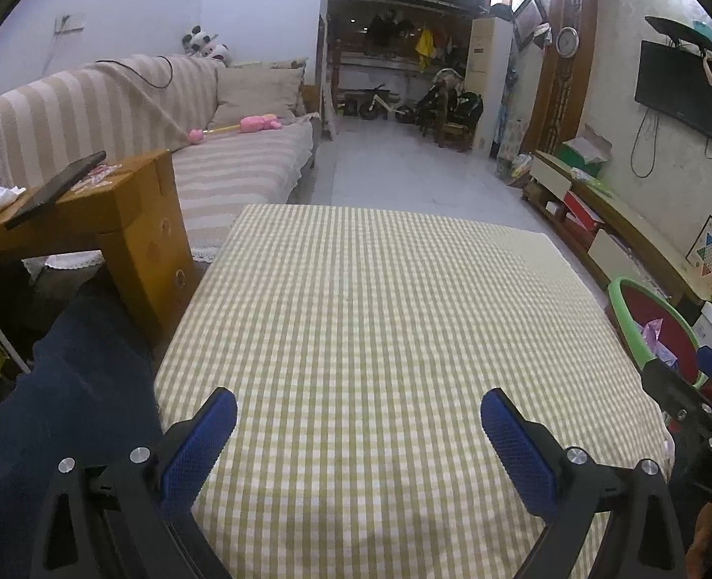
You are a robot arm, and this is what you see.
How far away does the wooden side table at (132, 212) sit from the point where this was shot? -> about 216 millimeters
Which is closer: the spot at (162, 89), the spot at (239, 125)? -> the spot at (162, 89)
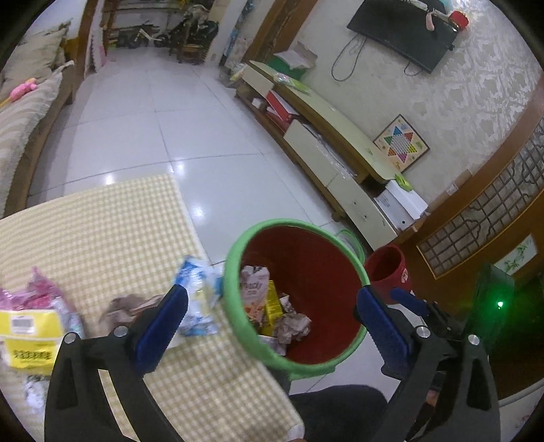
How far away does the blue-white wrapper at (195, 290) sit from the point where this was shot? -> about 213 millimeters
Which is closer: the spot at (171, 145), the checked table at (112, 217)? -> the checked table at (112, 217)
